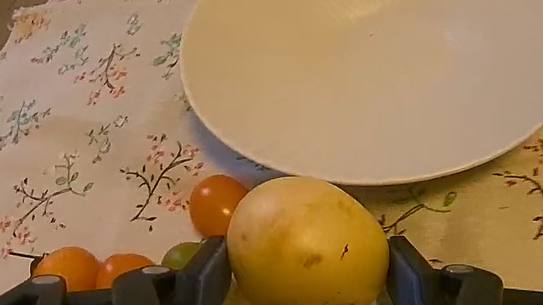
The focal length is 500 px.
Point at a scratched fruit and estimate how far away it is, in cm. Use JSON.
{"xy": [309, 256], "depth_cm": 12.1}
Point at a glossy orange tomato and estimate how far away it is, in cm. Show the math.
Location: (211, 205)
Endpoints: (199, 231), (228, 176)
Size in pixels = √((228 − 199)² + (231 − 176)²) = 62 px
Physical size ≈ 2.9 cm
Distance from the camera = focal length × physical size / size in pixels = 500 × 2.9 / 62 = 23.4 cm
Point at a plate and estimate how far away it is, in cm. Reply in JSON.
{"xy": [387, 44], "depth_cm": 28.0}
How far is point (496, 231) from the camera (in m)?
0.201
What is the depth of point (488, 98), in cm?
22.1
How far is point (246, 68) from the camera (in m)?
0.264
